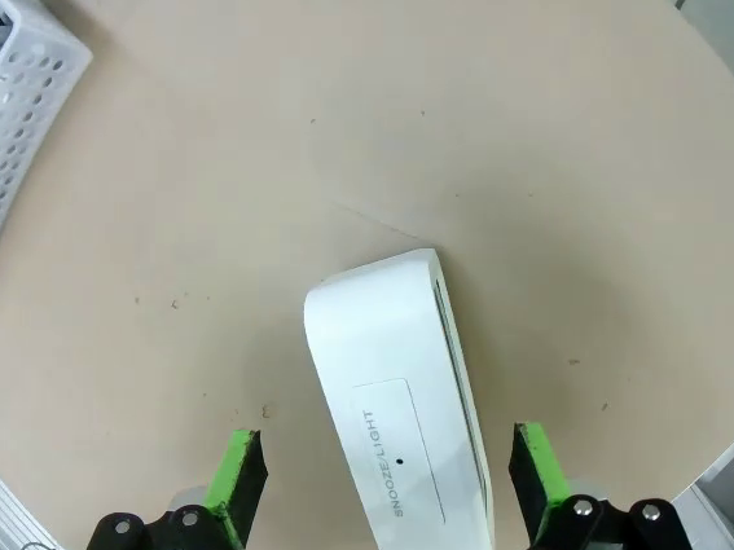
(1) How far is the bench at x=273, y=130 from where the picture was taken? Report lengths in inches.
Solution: about 8.7 inches
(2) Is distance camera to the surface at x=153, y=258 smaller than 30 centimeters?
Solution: yes
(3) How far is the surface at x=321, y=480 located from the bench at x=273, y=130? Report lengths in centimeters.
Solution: about 19.3 centimeters
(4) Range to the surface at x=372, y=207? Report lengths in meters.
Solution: about 0.221 meters
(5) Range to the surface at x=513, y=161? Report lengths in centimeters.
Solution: about 20.9 centimeters
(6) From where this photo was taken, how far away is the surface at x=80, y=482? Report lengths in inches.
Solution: about 11.2 inches
